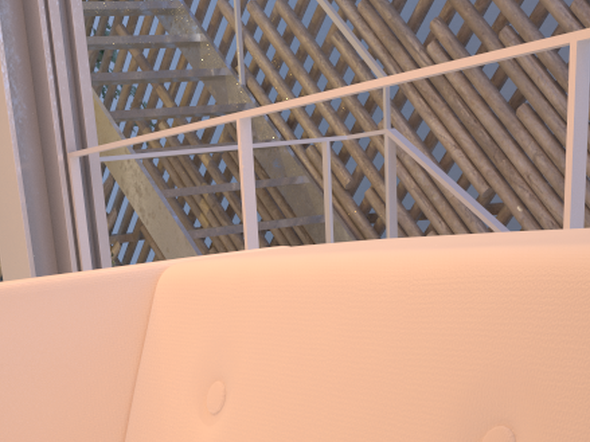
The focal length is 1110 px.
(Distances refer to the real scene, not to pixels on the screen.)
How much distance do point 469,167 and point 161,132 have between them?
1.47 m

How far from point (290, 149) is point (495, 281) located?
3.08 meters

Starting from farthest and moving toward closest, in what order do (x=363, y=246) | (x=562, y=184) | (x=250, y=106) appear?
(x=250, y=106)
(x=562, y=184)
(x=363, y=246)

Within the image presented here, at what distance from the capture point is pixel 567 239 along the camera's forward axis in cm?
53

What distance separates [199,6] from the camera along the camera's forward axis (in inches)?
158

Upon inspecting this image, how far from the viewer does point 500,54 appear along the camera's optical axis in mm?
1190

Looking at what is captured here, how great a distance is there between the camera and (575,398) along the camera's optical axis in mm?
453

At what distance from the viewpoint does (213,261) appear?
2.43 ft

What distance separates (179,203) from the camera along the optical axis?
412cm

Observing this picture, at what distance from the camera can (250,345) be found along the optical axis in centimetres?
66

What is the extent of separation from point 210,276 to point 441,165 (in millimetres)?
2557

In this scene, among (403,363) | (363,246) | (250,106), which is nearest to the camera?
(403,363)

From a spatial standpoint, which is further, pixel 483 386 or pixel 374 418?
pixel 374 418

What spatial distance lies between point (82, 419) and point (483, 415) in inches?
13.6

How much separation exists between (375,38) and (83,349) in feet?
8.69

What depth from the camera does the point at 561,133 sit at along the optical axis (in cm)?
287

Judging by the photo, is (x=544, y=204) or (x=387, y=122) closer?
(x=544, y=204)

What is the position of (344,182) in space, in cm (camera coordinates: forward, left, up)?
(344, -14, 9)

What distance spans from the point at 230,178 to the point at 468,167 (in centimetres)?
109

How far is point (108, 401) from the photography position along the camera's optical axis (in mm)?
765

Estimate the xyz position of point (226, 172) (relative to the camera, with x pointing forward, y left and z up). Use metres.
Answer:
(3.96, 0.23, 0.15)

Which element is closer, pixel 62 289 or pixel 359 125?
pixel 62 289

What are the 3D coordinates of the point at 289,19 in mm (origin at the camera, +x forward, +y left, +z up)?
(3587, 27, 520)
